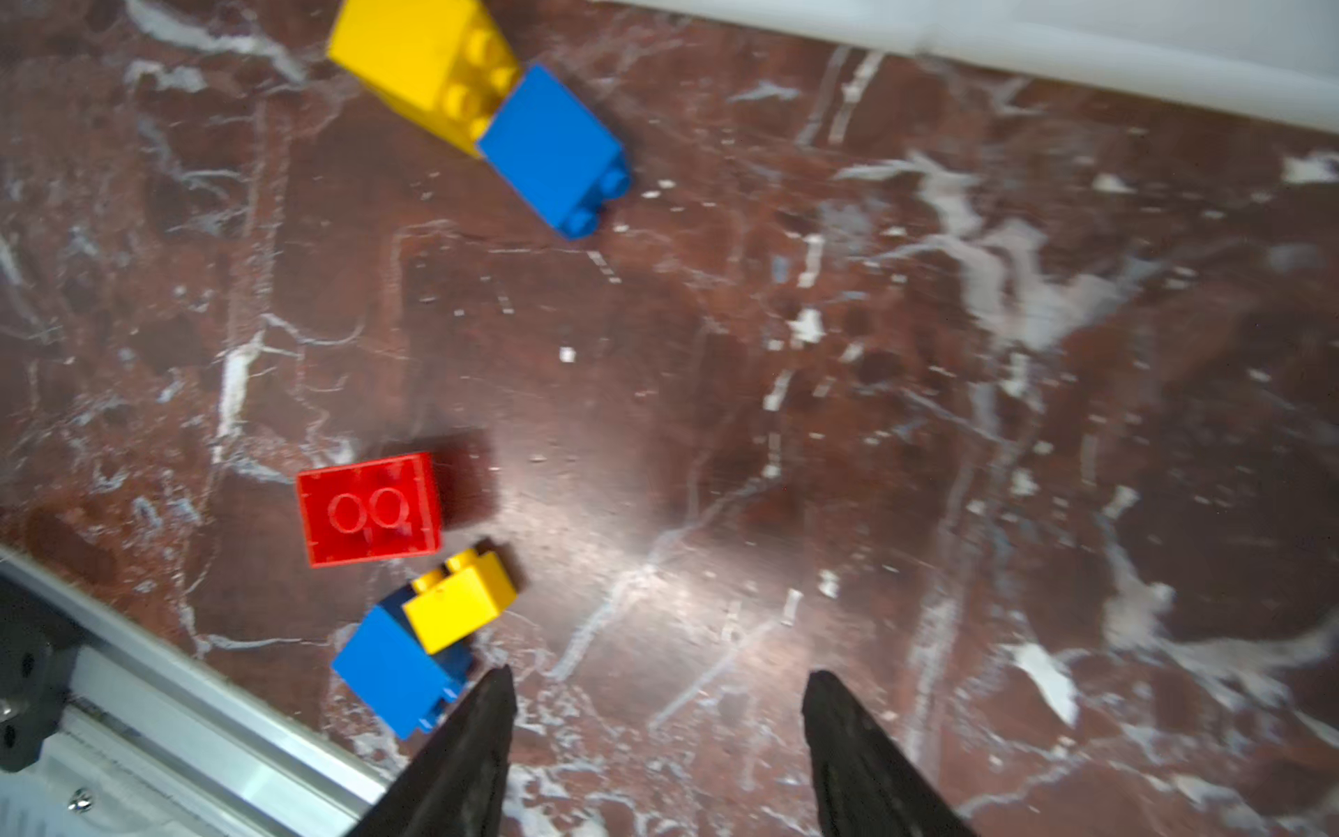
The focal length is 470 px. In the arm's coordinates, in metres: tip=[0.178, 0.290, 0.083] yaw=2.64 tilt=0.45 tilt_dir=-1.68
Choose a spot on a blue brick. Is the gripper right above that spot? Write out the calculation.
Blue brick: pixel (551, 149)
Going straight down, the gripper lands at: (686, 559)
Gap right in the picture: about -0.041 m
Gap up in the picture: about 0.127 m
Picture right, in the arm's axes = (cos(yaw), sin(yaw)) = (cos(2.64), sin(2.64)) = (-0.877, 0.481)
Picture up, in the arm's axes = (-sin(yaw), cos(yaw)) = (-0.481, -0.877)
Move = gap right * picture right + gap up * picture up = -0.041 * (-0.877, 0.481) + 0.127 * (-0.481, -0.877) = (-0.025, -0.131) m
Target = tip + move = (0.178, 0.290) + (-0.025, -0.131) = (0.153, 0.159) m
Distance to move = sqrt((-0.025)^2 + (-0.131)^2) = 0.133 m
Lined up (within 0.02 m)? 0.133 >= 0.02, so no
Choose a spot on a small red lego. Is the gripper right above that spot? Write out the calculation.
Small red lego: pixel (369, 507)
Going straight down, the gripper lands at: (686, 559)
Gap right in the picture: about -0.108 m
Gap up in the picture: about 0.017 m
Picture right, in the arm's axes = (cos(yaw), sin(yaw)) = (cos(2.64), sin(2.64)) = (-0.877, 0.481)
Picture up, in the arm's axes = (-sin(yaw), cos(yaw)) = (-0.481, -0.877)
Move = gap right * picture right + gap up * picture up = -0.108 * (-0.877, 0.481) + 0.017 * (-0.481, -0.877) = (0.087, -0.067) m
Target = tip + move = (0.178, 0.290) + (0.087, -0.067) = (0.265, 0.223) m
Distance to move = sqrt(0.087^2 + (-0.067)^2) = 0.110 m
Lined up (within 0.02 m)? 0.110 >= 0.02, so no
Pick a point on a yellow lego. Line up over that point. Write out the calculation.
Yellow lego: pixel (425, 50)
Going straight down, the gripper lands at: (686, 559)
Gap right in the picture: about -0.073 m
Gap up in the picture: about 0.148 m
Picture right, in the arm's axes = (cos(yaw), sin(yaw)) = (cos(2.64), sin(2.64)) = (-0.877, 0.481)
Picture up, in the arm's axes = (-sin(yaw), cos(yaw)) = (-0.481, -0.877)
Move = gap right * picture right + gap up * picture up = -0.073 * (-0.877, 0.481) + 0.148 * (-0.481, -0.877) = (-0.007, -0.165) m
Target = tip + move = (0.178, 0.290) + (-0.007, -0.165) = (0.171, 0.125) m
Distance to move = sqrt((-0.007)^2 + (-0.165)^2) = 0.165 m
Lined up before the move (within 0.02 m)? 0.165 >= 0.02, so no
